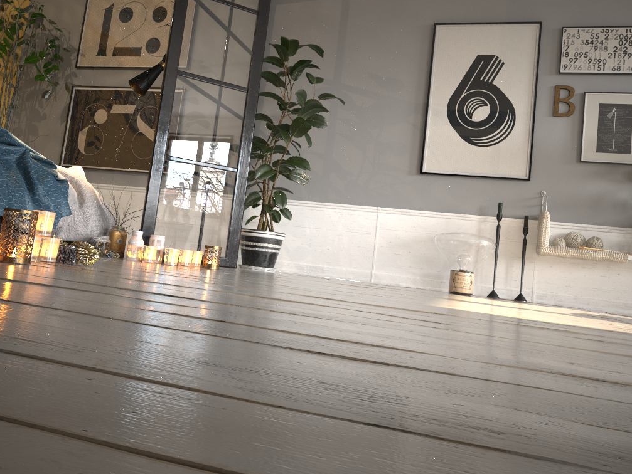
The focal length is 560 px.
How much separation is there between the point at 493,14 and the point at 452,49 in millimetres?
422

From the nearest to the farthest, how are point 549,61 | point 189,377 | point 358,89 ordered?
point 189,377 < point 549,61 < point 358,89

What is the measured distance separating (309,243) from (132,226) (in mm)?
1696

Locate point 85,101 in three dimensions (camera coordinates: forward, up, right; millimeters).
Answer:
(5274, 1303, -2227)

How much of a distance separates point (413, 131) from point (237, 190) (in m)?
1.57

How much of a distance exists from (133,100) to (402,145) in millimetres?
2566

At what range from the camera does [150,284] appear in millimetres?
1729

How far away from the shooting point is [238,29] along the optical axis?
145 inches

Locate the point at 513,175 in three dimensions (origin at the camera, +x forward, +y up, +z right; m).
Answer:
(4.13, 0.46, 1.48)

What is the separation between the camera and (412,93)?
441 cm

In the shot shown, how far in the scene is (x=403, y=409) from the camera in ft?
1.77

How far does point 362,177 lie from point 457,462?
4.12 m

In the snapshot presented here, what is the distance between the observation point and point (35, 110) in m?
5.46

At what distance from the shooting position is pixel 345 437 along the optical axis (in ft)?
1.45

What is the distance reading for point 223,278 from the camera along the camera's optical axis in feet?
8.37

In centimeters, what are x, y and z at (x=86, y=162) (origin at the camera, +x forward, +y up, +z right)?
(521, 70, -217)

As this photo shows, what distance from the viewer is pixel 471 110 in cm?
425

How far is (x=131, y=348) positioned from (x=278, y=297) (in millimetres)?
1064

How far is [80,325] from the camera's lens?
83cm

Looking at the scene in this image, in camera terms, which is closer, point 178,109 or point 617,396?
point 617,396

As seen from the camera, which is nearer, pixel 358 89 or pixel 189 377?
pixel 189 377

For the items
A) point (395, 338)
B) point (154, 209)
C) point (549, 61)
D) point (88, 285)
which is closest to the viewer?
point (395, 338)
